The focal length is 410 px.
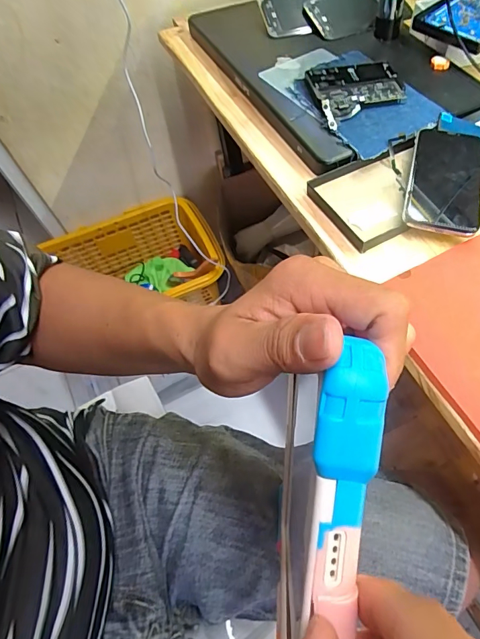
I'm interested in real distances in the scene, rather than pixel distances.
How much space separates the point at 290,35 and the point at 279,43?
1.04 inches

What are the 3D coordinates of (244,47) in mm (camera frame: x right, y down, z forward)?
(13, -362, 546)

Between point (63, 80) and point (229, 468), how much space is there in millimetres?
647

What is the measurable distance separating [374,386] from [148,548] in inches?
12.97

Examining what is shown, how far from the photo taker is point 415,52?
0.51 metres

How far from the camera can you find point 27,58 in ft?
2.16

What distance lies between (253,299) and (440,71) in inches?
19.23

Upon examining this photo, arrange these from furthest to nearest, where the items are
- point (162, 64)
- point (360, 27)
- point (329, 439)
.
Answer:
point (162, 64) → point (360, 27) → point (329, 439)

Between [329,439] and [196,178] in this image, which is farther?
[196,178]

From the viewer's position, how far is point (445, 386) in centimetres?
28.9

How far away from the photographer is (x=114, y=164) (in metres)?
0.83

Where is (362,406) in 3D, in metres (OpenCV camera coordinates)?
(0.042, 0.029, 0.133)

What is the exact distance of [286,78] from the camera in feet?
1.61

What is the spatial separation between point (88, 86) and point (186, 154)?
22.6 cm

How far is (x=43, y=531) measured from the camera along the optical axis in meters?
0.33

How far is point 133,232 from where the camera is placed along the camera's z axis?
3.152 feet

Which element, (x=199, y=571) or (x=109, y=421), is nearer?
(x=199, y=571)

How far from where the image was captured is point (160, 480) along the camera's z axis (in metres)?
0.42

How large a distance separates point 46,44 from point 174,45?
18.7 centimetres

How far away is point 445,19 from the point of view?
0.47 meters

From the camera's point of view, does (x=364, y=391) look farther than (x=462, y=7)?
No

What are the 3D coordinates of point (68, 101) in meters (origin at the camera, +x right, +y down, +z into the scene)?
(-0.264, -0.354, 0.720)

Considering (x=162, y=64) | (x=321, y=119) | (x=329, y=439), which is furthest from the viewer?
(x=162, y=64)
